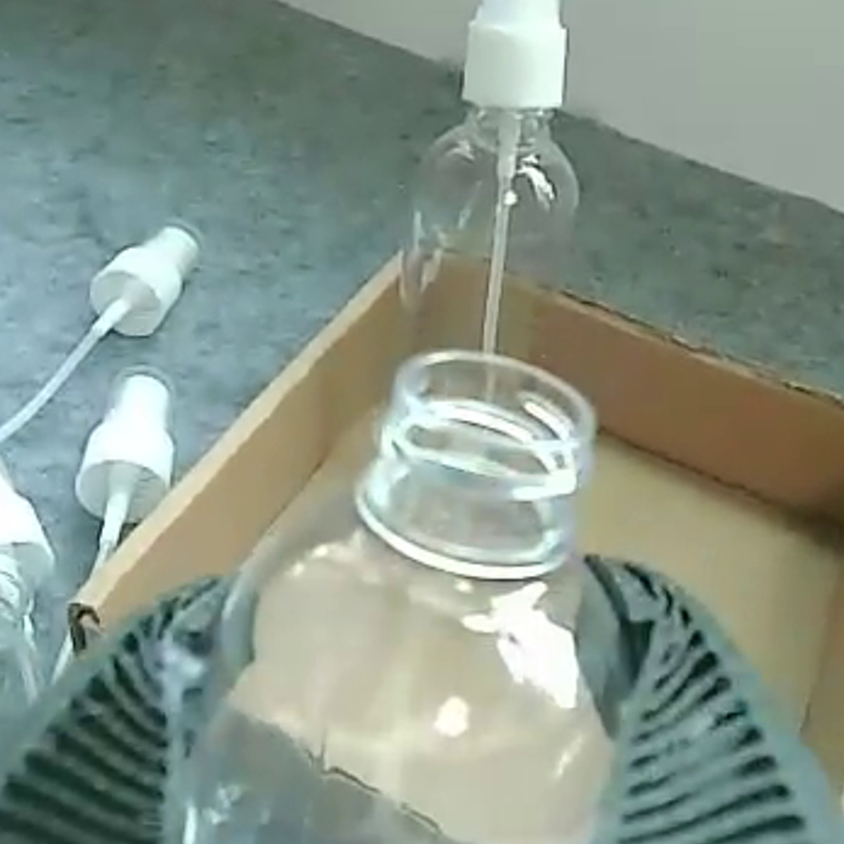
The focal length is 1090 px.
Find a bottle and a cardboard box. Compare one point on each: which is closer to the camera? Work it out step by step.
Bottle: pixel (395, 764), depth ≈ 10.1 cm
Cardboard box: pixel (747, 485), depth ≈ 31.6 cm
Comparison: 10.1 < 31.6
Closer: bottle
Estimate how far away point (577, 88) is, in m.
0.47
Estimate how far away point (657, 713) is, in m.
0.10
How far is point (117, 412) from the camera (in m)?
0.29
